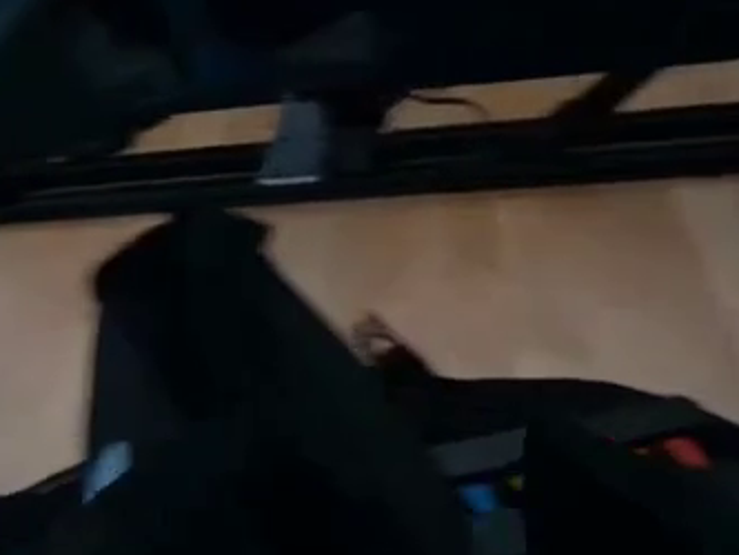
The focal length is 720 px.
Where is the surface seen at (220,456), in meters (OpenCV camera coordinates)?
(-0.018, 0.021, 0.084)

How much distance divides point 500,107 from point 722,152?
0.613 feet

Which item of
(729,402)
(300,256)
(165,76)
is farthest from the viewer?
(300,256)

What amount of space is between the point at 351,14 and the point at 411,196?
41.6 cm

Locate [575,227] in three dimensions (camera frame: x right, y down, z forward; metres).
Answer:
(0.152, -0.037, 0.556)

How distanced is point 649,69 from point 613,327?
269 mm

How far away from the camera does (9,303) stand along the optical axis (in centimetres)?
56.3

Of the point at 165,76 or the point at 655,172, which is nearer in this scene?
the point at 165,76

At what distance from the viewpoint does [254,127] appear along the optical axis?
72.1 centimetres

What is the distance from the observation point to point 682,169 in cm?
58.6

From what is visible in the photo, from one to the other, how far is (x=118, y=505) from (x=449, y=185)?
553 millimetres

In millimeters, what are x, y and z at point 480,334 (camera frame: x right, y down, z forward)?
(72, 38, 483)

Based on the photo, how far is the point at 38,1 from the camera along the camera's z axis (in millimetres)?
139

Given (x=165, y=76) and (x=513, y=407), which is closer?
(x=165, y=76)

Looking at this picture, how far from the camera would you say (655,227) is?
0.546 meters

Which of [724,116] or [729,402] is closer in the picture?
[729,402]

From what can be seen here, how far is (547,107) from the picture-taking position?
2.172ft

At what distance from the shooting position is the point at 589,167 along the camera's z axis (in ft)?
1.937

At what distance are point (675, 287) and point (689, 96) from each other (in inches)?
9.45

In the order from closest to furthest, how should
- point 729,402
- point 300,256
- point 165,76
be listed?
point 165,76, point 729,402, point 300,256

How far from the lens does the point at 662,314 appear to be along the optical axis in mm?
481

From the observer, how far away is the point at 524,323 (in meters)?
0.486

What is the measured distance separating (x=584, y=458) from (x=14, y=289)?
1.929ft
